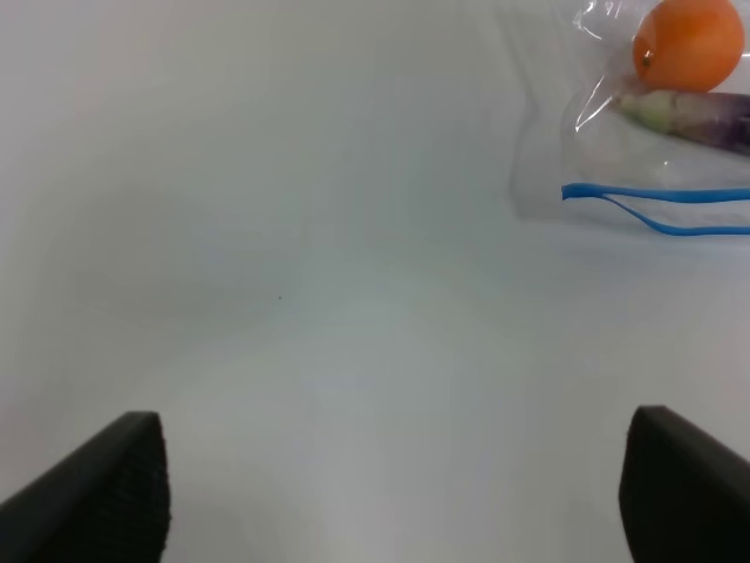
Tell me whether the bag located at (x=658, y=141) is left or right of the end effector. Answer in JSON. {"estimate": "right"}
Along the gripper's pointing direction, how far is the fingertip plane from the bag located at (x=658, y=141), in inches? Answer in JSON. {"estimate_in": 15.5}
